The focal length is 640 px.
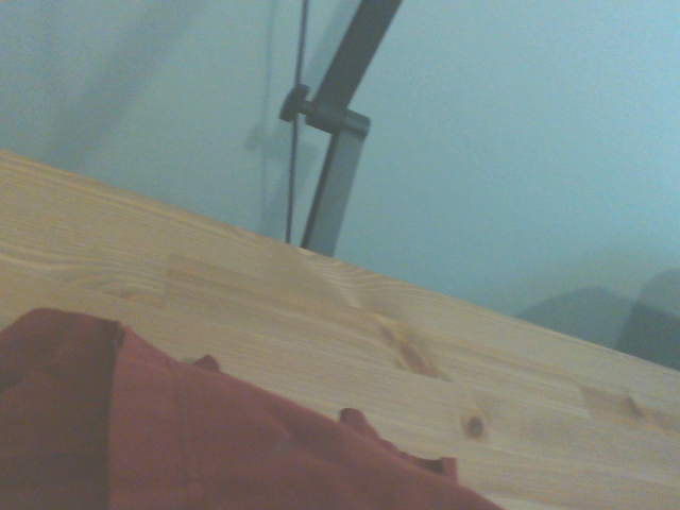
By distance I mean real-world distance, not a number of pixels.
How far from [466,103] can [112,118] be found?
0.390 metres

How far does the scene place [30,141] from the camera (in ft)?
2.361

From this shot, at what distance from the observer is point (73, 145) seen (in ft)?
2.387

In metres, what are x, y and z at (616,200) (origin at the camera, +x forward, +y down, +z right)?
(0.844, -0.071, 0.359)

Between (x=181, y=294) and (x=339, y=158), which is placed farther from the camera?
(x=339, y=158)

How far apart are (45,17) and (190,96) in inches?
6.04

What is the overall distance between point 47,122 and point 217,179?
19.1cm

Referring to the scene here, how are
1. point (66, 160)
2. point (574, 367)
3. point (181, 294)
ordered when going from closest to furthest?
point (181, 294), point (574, 367), point (66, 160)

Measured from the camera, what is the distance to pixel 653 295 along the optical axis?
992 millimetres

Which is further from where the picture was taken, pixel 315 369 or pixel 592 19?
pixel 592 19

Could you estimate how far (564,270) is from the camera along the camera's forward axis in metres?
0.935

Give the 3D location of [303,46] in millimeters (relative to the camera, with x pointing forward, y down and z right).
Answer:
(653, -211, -37)

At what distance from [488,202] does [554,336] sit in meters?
0.313

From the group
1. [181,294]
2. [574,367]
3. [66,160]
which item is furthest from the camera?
[66,160]

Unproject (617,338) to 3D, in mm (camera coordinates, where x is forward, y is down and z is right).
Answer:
(1065, 137, 455)

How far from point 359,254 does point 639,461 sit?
45.9 centimetres

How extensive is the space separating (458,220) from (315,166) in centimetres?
21.0

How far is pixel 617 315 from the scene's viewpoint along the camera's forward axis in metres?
1.019

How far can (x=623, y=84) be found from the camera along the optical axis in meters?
0.719

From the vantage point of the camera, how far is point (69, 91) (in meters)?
0.681

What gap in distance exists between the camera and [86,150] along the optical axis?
733 mm

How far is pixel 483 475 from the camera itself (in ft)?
1.344

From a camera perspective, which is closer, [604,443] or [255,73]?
[604,443]
